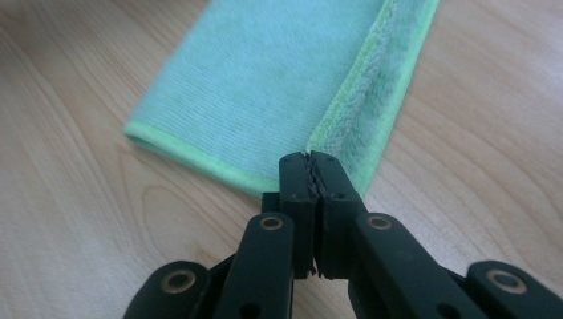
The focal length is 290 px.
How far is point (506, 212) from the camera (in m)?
0.127
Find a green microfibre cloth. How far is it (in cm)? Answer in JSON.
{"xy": [282, 80], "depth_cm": 16.3}
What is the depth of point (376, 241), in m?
0.064
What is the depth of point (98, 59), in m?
0.178
